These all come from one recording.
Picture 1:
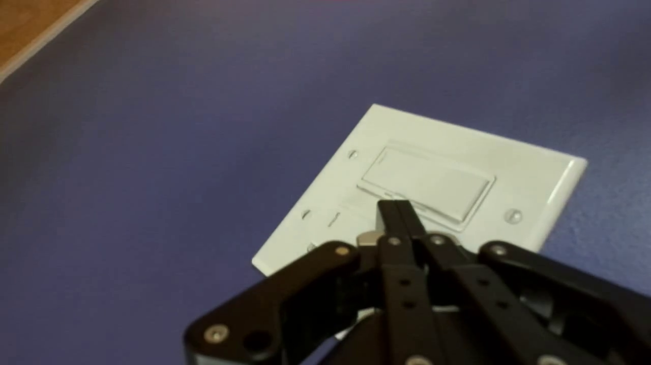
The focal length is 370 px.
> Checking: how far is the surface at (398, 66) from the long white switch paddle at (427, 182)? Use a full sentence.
The estimated distance from the long white switch paddle at (427, 182) to the surface at (398, 66) is 10.3 centimeters.
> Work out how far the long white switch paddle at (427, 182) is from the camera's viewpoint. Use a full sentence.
The distance from the camera to the long white switch paddle at (427, 182) is 19.4 centimeters.
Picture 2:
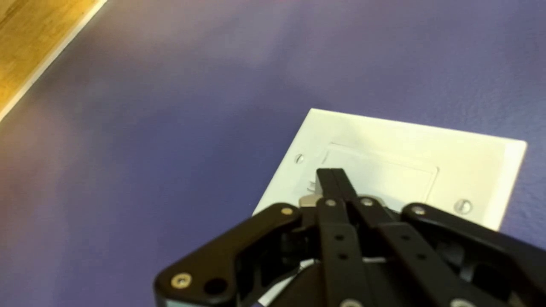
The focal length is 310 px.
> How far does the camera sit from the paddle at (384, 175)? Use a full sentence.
The depth of the paddle at (384, 175) is 17.0 centimeters.
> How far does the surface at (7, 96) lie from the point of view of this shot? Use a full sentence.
The surface at (7, 96) sits 91.0 centimeters from the camera.
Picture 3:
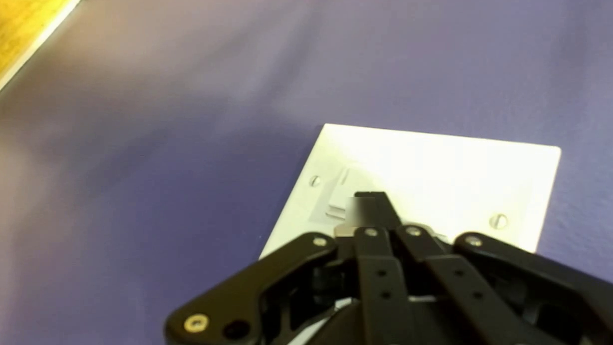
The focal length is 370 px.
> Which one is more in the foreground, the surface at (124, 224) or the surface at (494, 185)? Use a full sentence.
The surface at (124, 224) and the surface at (494, 185) differ in depth, and the closer of them is the surface at (494, 185).
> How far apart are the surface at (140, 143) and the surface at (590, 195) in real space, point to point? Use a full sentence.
In the real scene, the surface at (140, 143) and the surface at (590, 195) are separated by 34.3 centimeters, point to point.
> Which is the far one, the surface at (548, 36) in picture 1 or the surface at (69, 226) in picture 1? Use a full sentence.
Ranking the surface at (548, 36) in picture 1 and the surface at (69, 226) in picture 1 by depth, the farther comes out as the surface at (69, 226) in picture 1.
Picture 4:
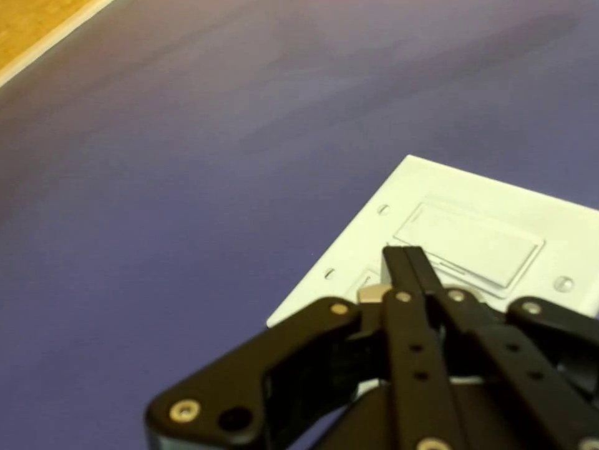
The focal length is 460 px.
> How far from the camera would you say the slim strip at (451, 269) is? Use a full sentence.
Looking through the camera, the slim strip at (451, 269) is about 20.7 centimeters away.
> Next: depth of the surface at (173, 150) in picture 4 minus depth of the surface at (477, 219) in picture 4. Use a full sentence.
The surface at (173, 150) in picture 4 is more remote from the camera than the surface at (477, 219) in picture 4 by 19.6 centimeters.
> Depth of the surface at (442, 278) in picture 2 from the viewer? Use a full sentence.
The z-distance from the camera to the surface at (442, 278) in picture 2 is 7.7 centimeters.
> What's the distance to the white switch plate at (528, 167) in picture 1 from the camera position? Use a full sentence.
The depth of the white switch plate at (528, 167) in picture 1 is 17.4 centimeters.
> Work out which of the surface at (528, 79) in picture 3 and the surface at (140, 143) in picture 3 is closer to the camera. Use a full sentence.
The nearer to the camera, of the surface at (528, 79) in picture 3 and the surface at (140, 143) in picture 3, is the surface at (528, 79) in picture 3.
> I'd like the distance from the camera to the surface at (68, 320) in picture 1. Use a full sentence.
The range from the camera to the surface at (68, 320) in picture 1 is 25.5 centimeters.
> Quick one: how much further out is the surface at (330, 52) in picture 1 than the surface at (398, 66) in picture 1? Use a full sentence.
Along the depth axis, the surface at (330, 52) in picture 1 lies beyond the surface at (398, 66) in picture 1 by 4.7 centimeters.
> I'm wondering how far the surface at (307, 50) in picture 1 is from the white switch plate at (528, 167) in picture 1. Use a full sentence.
The direct distance between the white switch plate at (528, 167) in picture 1 and the surface at (307, 50) in picture 1 works out to 21.5 centimeters.
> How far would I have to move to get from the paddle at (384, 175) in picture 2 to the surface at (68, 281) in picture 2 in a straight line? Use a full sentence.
The direct distance between the paddle at (384, 175) in picture 2 and the surface at (68, 281) in picture 2 works out to 28.2 centimeters.
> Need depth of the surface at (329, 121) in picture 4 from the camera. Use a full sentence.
The range from the camera to the surface at (329, 121) in picture 4 is 32.6 centimeters.
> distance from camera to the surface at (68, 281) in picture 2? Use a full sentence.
Relative to the camera, the surface at (68, 281) in picture 2 sits at a depth of 27.6 centimeters.
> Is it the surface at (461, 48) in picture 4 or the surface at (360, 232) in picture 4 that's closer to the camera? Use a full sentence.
Comparing the surface at (461, 48) in picture 4 and the surface at (360, 232) in picture 4, the smaller distance from the camera belongs to the surface at (360, 232) in picture 4.
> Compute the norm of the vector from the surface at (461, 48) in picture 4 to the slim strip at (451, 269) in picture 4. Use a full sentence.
From the surface at (461, 48) in picture 4 to the slim strip at (451, 269) in picture 4 it is 17.7 centimeters.
